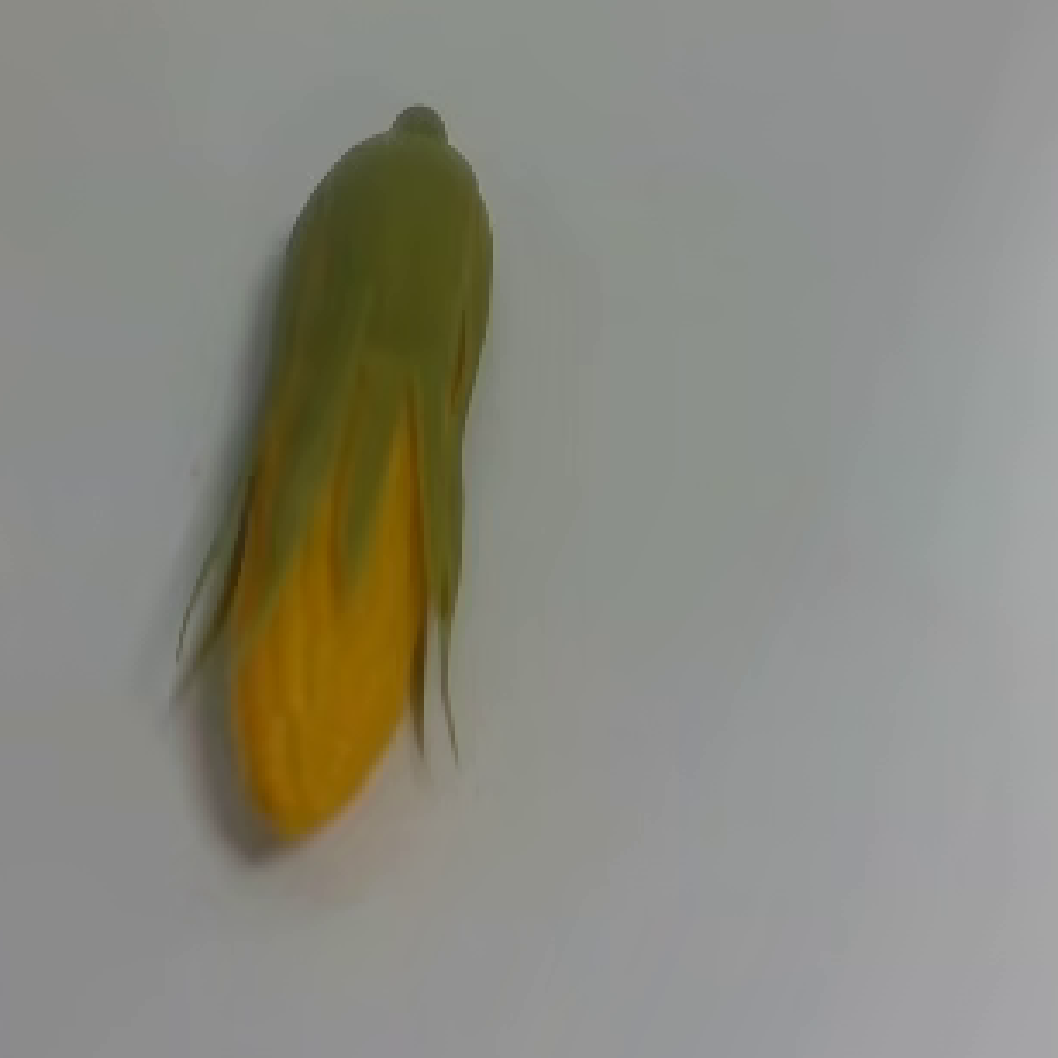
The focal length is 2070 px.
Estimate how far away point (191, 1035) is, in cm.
39.8
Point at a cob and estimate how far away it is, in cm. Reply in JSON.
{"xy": [353, 473], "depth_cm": 43.0}
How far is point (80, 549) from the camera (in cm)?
46.8
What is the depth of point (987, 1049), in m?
0.393
